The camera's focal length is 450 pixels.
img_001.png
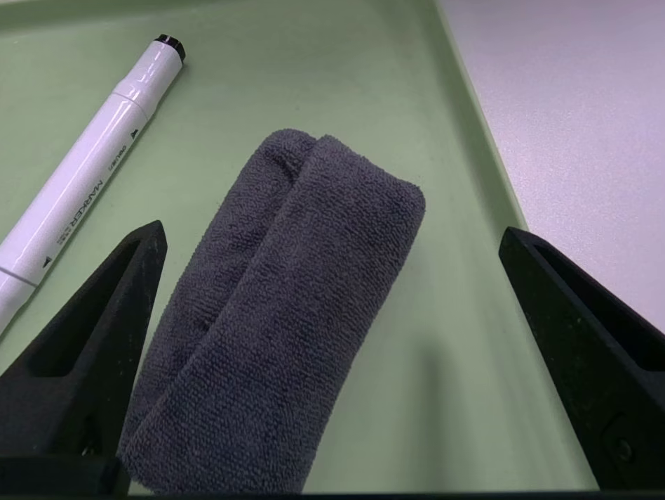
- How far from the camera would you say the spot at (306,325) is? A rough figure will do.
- 12cm
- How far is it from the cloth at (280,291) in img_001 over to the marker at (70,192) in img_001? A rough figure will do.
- 10cm
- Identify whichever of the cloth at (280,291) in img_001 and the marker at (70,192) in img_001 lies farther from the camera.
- the marker
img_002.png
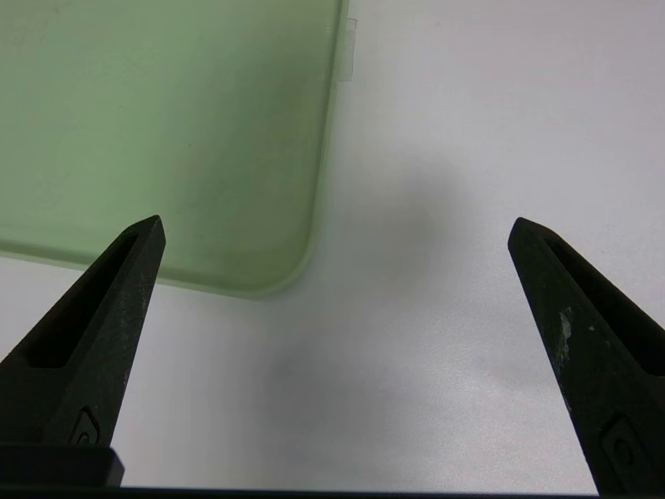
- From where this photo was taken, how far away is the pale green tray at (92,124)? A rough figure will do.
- 24cm
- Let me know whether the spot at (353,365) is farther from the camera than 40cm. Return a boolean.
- false
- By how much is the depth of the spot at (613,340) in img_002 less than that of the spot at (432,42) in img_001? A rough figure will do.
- 13cm
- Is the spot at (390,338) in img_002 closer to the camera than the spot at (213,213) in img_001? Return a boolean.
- false
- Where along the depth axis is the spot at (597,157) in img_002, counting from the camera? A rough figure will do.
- 21cm
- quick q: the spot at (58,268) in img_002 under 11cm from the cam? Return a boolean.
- false
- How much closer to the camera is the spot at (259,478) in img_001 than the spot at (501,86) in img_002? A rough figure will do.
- 10cm
